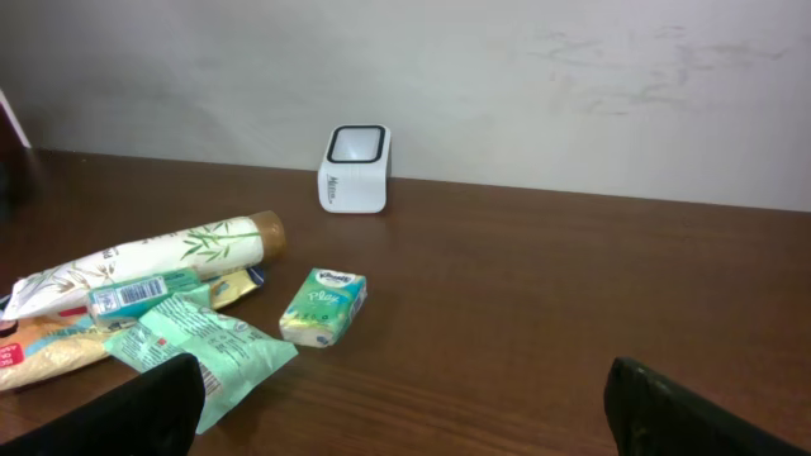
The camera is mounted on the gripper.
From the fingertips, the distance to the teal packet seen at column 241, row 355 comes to 23.5 cm.
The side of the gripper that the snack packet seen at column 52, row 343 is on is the left.
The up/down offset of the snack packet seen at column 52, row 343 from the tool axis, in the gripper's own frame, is 13.6 cm down.
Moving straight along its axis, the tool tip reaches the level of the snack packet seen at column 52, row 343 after 16.8 cm.
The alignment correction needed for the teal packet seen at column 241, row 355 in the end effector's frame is 11.5 cm left and 13.3 cm down.
